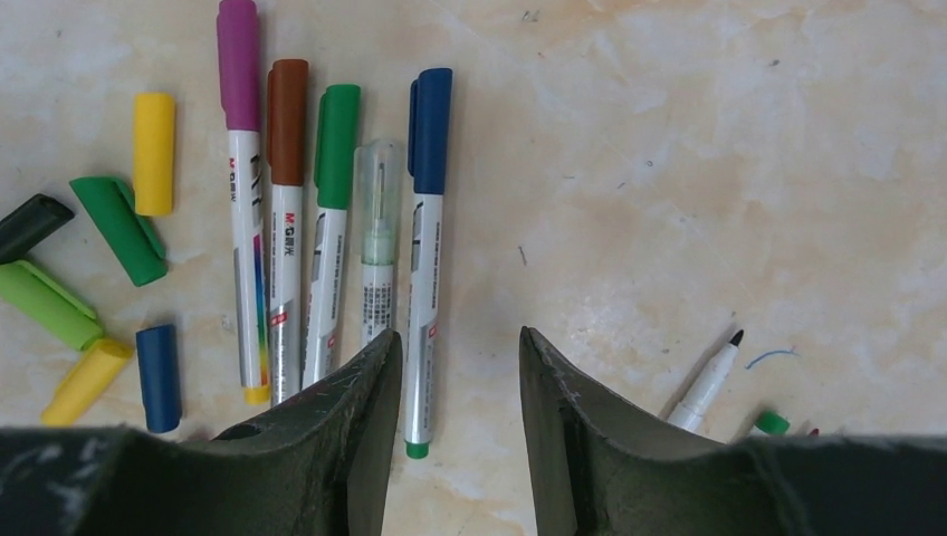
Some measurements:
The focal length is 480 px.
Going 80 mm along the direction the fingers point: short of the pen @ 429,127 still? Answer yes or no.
No.
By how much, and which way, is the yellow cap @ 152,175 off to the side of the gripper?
107 mm to the left.
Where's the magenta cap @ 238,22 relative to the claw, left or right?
Left.
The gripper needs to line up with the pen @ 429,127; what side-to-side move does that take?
11 mm to the left.
